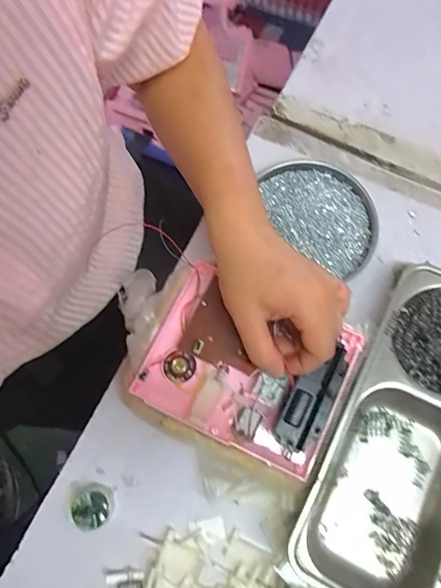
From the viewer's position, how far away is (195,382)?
36.6 centimetres

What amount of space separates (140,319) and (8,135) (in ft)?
0.58

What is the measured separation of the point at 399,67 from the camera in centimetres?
47.7

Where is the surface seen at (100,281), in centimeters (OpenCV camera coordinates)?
(-11.6, -1.2, 41.5)

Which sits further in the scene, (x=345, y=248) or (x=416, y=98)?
(x=416, y=98)

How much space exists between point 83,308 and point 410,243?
329 millimetres

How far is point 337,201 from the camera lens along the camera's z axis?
418mm

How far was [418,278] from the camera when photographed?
378 mm

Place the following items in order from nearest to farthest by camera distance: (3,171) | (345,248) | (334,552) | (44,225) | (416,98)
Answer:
(3,171) < (44,225) < (334,552) < (345,248) < (416,98)

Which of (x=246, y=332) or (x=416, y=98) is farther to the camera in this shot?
(x=416, y=98)

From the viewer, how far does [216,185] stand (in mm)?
335

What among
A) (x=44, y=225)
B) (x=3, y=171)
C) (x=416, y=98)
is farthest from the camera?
(x=416, y=98)

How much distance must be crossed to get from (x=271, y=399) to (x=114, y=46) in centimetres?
29.8

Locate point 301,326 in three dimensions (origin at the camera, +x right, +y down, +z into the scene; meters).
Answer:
(0.059, 0.024, 0.306)

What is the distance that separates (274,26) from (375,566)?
1.48 meters

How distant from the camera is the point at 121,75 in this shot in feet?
1.19

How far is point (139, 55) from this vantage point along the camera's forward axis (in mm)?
349

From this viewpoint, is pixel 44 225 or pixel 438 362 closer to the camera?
pixel 44 225

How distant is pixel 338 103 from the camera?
46.5 cm

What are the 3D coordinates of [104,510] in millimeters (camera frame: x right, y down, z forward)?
(-99, 184, 358)

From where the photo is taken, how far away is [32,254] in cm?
29.6

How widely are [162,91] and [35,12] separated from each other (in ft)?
0.49

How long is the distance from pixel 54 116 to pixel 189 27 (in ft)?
0.49
